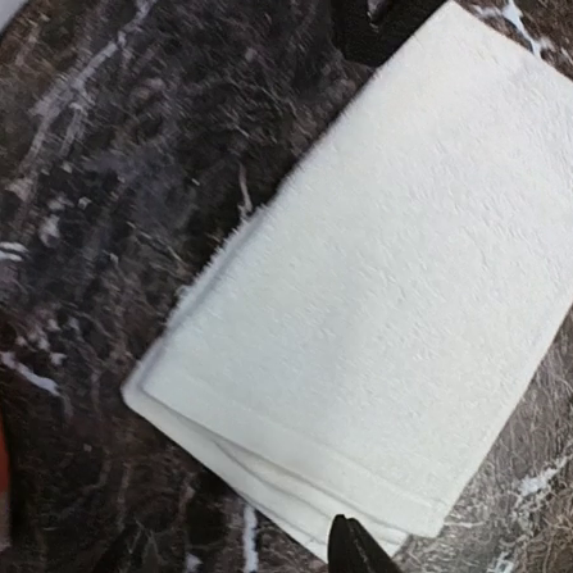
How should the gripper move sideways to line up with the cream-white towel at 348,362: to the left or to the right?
right

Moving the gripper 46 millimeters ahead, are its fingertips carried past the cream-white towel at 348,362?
no

